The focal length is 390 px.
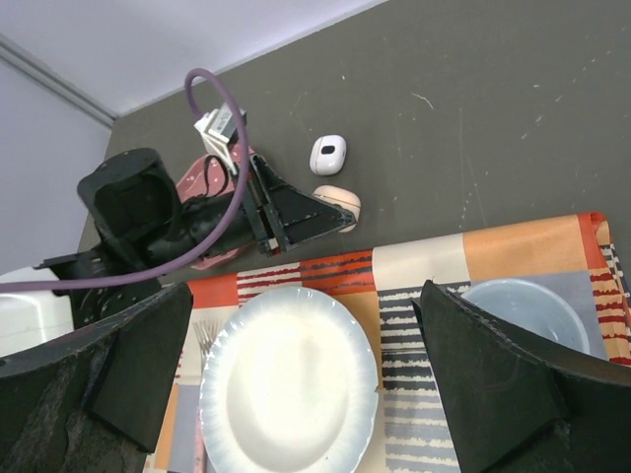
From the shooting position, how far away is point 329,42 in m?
0.595

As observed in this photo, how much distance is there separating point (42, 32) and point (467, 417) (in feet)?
2.917

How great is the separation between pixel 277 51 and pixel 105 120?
46.6cm

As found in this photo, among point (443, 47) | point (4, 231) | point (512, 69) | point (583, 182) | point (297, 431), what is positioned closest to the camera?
point (583, 182)

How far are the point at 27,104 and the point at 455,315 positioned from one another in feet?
2.994

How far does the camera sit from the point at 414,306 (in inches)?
14.84

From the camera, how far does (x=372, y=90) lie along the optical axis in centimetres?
51.6

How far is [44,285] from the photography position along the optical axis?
29.1 cm

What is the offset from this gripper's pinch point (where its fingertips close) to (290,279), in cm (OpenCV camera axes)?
(-2.5, 2.6, 30.5)

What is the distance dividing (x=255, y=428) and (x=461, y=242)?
282 millimetres

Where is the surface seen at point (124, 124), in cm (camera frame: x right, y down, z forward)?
(-41.3, -24.9, 83.0)

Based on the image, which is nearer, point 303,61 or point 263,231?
point 263,231

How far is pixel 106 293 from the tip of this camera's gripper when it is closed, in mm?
237

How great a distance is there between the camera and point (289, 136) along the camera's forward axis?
0.562m

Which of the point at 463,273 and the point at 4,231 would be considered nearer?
the point at 463,273

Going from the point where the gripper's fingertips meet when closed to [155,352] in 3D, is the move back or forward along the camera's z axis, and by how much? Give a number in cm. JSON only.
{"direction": "back", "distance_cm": 3.4}

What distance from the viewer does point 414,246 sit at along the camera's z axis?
0.389 m

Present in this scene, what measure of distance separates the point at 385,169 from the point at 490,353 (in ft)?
1.268

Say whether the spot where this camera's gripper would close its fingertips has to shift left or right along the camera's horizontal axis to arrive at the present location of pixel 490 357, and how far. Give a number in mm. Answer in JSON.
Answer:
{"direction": "right", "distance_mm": 46}

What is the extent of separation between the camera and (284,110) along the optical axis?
1.932 feet

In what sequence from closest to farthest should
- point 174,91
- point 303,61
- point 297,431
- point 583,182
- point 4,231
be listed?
point 583,182
point 297,431
point 303,61
point 4,231
point 174,91

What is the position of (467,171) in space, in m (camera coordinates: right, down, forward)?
(0.162, -0.072, 0.409)

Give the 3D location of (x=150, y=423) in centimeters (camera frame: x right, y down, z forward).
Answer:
(-4.8, 5.4, 11.2)

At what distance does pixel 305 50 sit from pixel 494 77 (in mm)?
309

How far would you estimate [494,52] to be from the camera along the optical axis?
0.445 meters

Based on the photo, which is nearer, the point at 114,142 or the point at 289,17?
the point at 289,17

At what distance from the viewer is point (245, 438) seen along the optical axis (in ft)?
1.297
